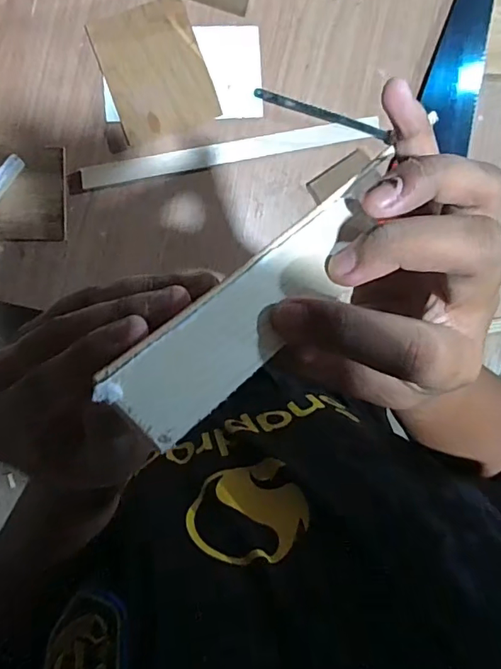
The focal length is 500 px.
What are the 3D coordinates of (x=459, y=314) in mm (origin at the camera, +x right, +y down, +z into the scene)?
(78, -8, 190)

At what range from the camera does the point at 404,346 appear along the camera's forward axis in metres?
0.162

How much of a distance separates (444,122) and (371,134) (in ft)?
0.346

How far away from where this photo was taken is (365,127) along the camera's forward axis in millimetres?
689

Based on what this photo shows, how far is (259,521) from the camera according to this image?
30.0 centimetres

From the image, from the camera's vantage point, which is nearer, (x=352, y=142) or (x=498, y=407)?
(x=498, y=407)

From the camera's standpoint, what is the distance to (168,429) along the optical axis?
153mm

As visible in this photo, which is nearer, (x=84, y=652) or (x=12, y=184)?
(x=84, y=652)

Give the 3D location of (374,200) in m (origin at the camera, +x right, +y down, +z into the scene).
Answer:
(0.044, -0.048, 0.175)

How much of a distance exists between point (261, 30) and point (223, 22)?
0.178ft

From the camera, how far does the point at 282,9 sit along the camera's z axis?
0.655 m

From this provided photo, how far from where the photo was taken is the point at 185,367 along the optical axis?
16.0 cm

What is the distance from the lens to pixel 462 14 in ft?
2.225

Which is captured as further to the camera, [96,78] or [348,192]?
[96,78]

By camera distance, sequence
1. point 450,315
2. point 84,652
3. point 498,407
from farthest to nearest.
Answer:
point 498,407 → point 84,652 → point 450,315

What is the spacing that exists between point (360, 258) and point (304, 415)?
0.236 meters

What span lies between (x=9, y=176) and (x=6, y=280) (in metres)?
0.139

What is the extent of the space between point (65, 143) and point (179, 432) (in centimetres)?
60.6

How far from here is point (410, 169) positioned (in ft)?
0.559

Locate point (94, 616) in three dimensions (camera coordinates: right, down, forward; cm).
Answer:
(-7.3, 13.0, 25.1)

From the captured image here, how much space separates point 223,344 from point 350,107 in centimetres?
63.3

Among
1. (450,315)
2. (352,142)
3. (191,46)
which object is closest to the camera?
(450,315)

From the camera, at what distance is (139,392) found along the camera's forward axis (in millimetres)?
153
